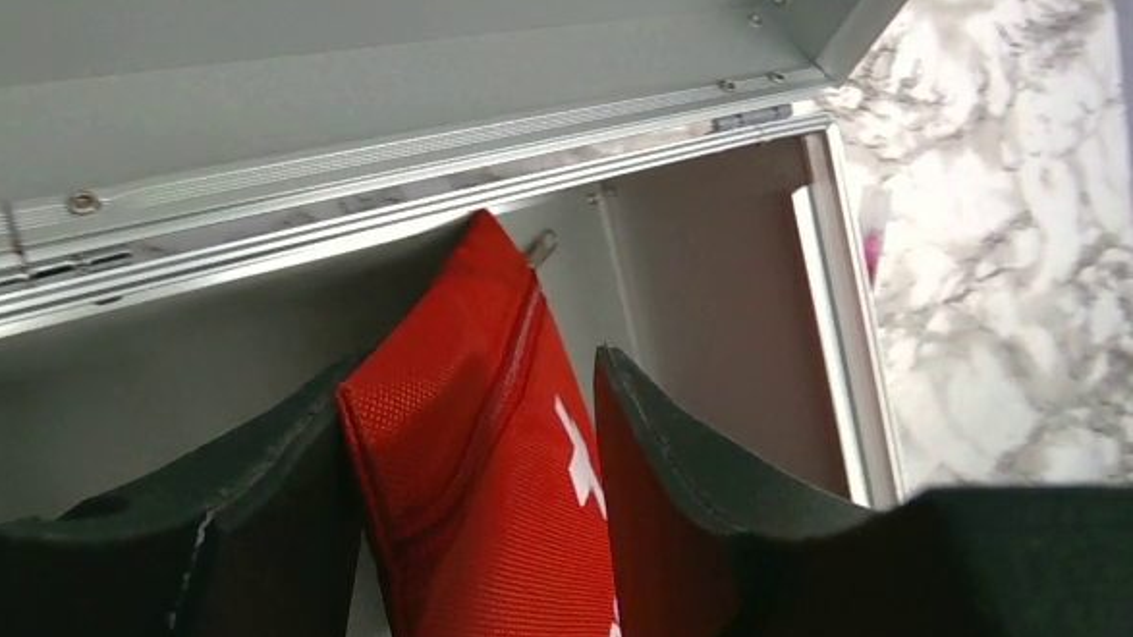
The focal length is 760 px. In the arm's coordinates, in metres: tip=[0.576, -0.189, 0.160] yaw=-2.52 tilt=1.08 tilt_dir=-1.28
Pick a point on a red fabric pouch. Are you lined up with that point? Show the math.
Red fabric pouch: pixel (487, 527)
Going straight down, the gripper lands at: (299, 358)
Error right in the picture ≈ 0.000 m
Error up in the picture ≈ -0.032 m
Picture right, in the arm's axes = (cos(yaw), sin(yaw)) = (cos(-2.52), sin(-2.52)) = (-0.813, -0.582)
Picture up, in the arm's axes = (-sin(yaw), cos(yaw)) = (0.582, -0.813)
Move = error right × picture right + error up × picture up = 0.000 × (-0.813, -0.582) + (-0.032) × (0.582, -0.813) = (-0.019, 0.026) m
New position = tip + move = (0.576, -0.189) + (-0.019, 0.026) = (0.557, -0.163) m
Distance to move = √((-0.019)² + 0.026²) = 0.032 m
Lined up (within 0.02 m)? 0.032 ≥ 0.02, so no
